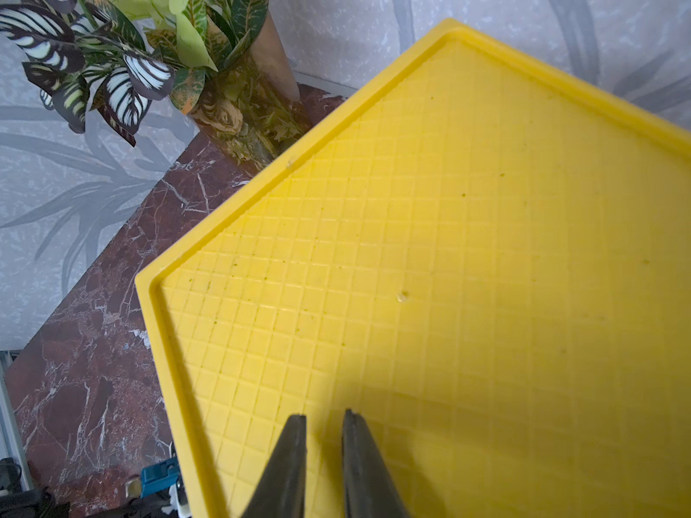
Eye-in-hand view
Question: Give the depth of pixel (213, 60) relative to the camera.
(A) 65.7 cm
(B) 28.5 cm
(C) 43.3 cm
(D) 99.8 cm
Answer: B

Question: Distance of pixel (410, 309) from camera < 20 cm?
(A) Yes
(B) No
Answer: A

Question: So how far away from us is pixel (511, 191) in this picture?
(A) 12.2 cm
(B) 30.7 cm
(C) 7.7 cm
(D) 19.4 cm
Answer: A

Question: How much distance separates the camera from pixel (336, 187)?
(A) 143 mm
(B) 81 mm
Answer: A

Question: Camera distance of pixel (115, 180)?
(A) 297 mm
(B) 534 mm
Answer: B

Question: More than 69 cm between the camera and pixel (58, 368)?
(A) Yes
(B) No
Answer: B

